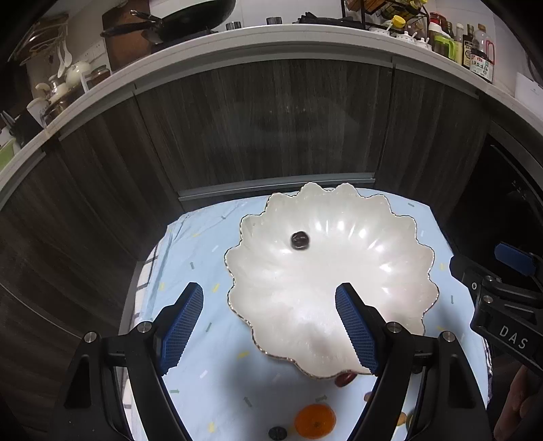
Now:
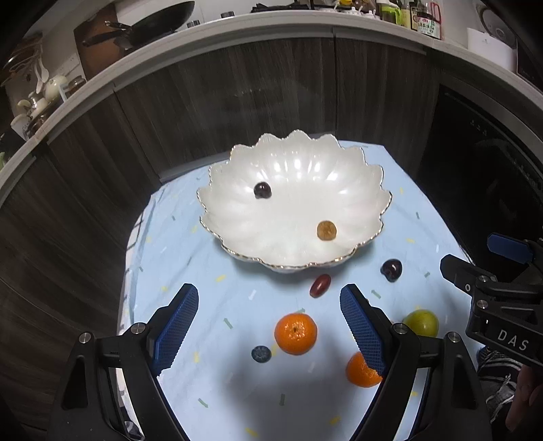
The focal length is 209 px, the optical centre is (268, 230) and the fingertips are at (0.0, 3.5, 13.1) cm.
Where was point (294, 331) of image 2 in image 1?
[315, 427]
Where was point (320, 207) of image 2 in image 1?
[358, 278]
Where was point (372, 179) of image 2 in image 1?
[420, 262]
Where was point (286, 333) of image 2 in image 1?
[307, 426]
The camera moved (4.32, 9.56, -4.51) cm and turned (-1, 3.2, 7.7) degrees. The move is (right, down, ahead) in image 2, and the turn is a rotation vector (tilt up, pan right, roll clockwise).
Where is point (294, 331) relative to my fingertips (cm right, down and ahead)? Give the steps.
In image 1: (315, 427)
Lens distortion: too large to triangulate
Depth by eye ≈ 19.9 cm
Right of the camera ≈ 2.7 cm
Down from the camera ≈ 10.6 cm
Offset = (right, down, depth) − fingertips = (2.7, 10.6, 19.9) − (0.0, 3.5, 13.1) = (2.7, 7.1, 6.8) cm
Would closing now pinch that exact spot? no
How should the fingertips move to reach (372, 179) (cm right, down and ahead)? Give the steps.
In image 1: (420, 262)
Lens distortion: too large to triangulate
Depth by eye ≈ 29.7 cm
Right of the camera ≈ 16.5 cm
Down from the camera ≈ -8.2 cm
Offset = (right, down, depth) − fingertips = (16.5, -8.2, 29.7) − (0.0, 3.5, 13.1) = (16.5, -11.7, 16.6) cm
Would closing now pinch that exact spot? no
